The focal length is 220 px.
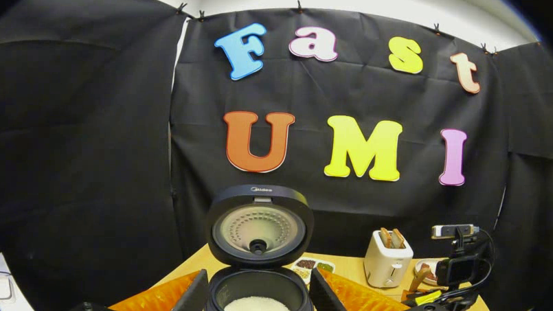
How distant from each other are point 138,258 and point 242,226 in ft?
2.310

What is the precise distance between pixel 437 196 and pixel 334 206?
0.502 metres

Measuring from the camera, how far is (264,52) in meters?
0.906

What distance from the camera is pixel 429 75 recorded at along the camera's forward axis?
77.8 centimetres

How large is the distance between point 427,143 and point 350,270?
68.3 cm

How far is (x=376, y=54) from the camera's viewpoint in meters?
0.826

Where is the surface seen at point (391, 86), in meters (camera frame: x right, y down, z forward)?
(0.498, -0.356, 0.823)

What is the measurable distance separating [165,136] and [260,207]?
72.7 cm

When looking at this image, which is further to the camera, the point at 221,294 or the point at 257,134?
the point at 257,134

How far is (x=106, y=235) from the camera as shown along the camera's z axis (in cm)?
59.3

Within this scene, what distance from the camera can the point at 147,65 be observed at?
0.739m

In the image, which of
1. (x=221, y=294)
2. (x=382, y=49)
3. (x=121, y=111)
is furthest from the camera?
(x=382, y=49)

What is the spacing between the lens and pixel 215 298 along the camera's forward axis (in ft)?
1.081

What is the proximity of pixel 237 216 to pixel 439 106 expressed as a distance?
0.982m

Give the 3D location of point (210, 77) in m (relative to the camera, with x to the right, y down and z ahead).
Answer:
(-0.299, -0.421, 0.932)

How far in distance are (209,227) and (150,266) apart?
2.390 ft

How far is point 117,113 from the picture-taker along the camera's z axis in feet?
2.133

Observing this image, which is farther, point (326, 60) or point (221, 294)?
point (326, 60)

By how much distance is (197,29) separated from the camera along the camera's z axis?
2.994 ft

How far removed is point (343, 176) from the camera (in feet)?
2.885

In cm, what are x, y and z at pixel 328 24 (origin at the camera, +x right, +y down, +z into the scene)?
(25.5, -72.7, 86.0)

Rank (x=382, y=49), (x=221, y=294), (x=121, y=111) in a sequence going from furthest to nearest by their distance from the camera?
(x=382, y=49) > (x=121, y=111) > (x=221, y=294)

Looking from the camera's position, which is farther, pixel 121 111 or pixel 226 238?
pixel 121 111
